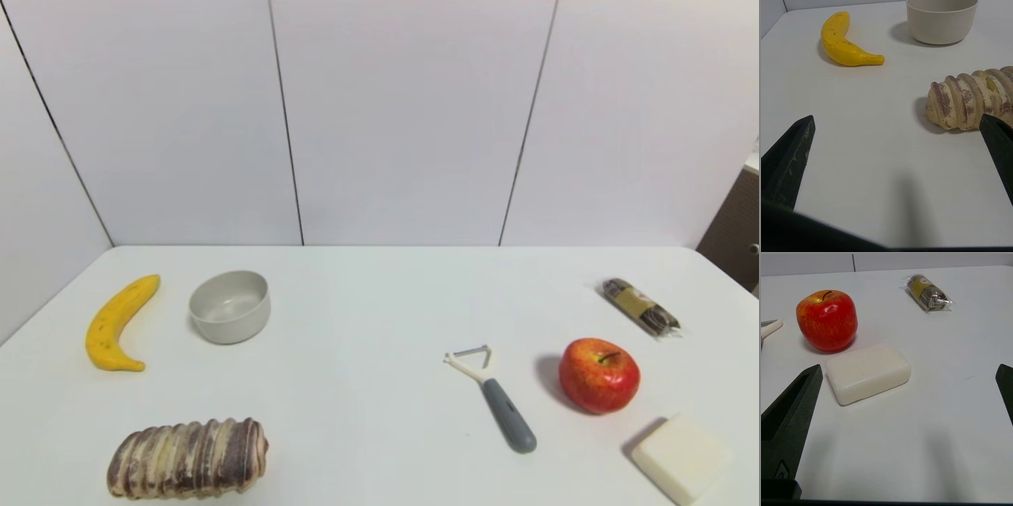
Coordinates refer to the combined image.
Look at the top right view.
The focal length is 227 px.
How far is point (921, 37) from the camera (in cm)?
36.8
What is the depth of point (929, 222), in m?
0.17
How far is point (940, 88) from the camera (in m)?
0.23
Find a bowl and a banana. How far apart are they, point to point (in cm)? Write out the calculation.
Bowl: pixel (942, 20), depth ~ 32.9 cm
Banana: pixel (842, 43), depth ~ 33.3 cm
Offset across the image ~ 15.0 cm
Depth offset = 33.3 - 32.9 = 0.4 cm
Distance = sqrt(offset across the image**2 + depth offset**2) = sqrt(15.0**2 + 0.4**2) = 15.0 cm
